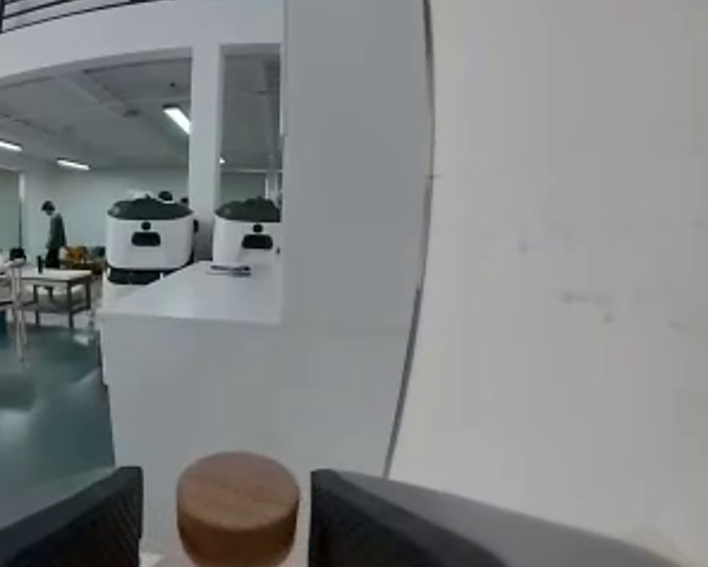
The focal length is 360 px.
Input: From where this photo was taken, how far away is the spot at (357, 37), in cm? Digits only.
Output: 58.5
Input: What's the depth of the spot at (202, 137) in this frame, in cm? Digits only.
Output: 252.9
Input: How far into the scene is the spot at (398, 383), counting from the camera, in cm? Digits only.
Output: 69.8
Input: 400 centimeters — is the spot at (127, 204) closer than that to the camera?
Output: Yes
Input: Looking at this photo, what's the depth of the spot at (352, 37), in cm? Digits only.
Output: 58.3
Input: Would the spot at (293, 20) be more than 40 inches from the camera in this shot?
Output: No
